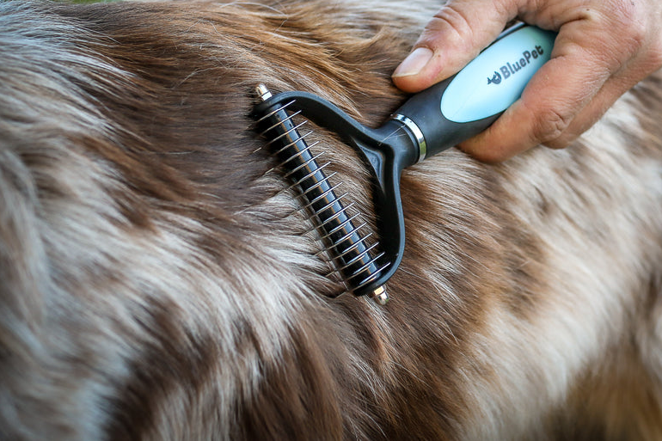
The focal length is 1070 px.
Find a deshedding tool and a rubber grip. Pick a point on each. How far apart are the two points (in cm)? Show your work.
Deshedding tool: pixel (390, 150), depth ~ 45.3 cm
Rubber grip: pixel (478, 88), depth ~ 48.5 cm
Offset in the image plane ~ 4.8 cm
Depth offset = 48.5 - 45.3 = 3.2 cm
Distance = sqrt(offset in the image plane**2 + depth offset**2) = sqrt(4.8**2 + 3.2**2) = 5.8 cm
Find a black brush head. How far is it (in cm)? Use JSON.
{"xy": [323, 197], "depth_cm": 42.9}
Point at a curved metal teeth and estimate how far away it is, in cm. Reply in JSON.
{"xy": [324, 201], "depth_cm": 43.6}
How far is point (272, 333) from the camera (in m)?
0.419
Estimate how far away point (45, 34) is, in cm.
43.7
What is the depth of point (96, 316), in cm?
38.6
